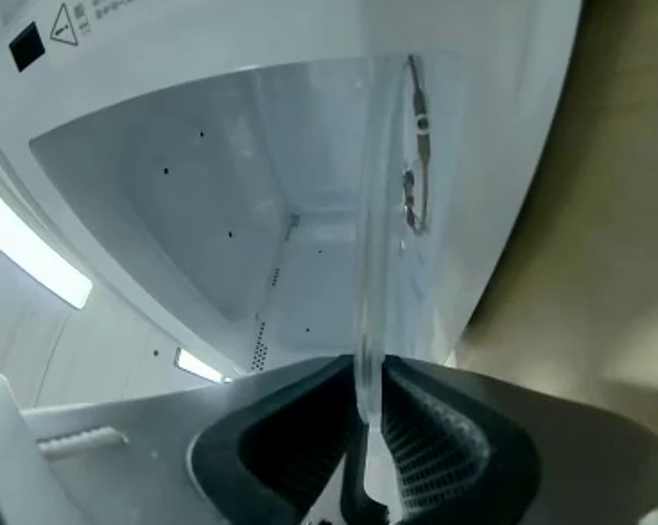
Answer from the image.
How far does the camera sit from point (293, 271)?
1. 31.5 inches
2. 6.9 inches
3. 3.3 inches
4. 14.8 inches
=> 4.
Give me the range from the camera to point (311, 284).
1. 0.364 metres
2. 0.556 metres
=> 1.
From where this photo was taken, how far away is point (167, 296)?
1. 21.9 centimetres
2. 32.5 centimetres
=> 1.
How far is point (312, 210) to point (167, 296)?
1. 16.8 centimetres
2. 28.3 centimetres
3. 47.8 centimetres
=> 2.
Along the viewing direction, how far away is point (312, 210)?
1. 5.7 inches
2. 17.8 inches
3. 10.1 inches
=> 2.
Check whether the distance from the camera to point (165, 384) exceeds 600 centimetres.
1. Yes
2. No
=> 2.
